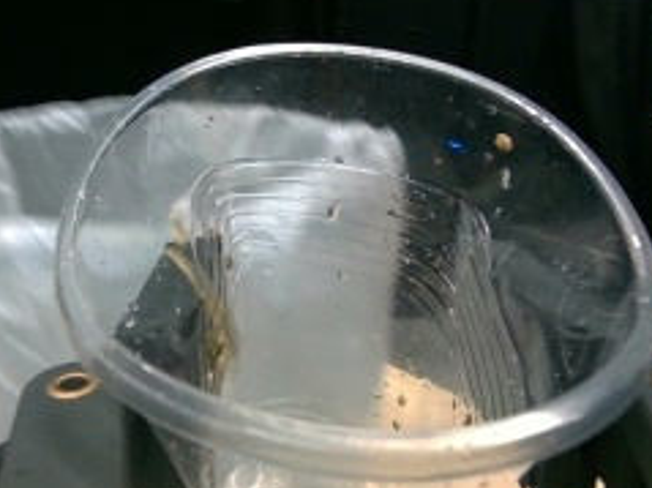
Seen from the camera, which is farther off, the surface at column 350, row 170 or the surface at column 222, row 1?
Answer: The surface at column 222, row 1
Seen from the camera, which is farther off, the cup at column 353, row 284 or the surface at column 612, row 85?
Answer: The surface at column 612, row 85
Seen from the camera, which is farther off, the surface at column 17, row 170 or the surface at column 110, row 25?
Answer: The surface at column 110, row 25
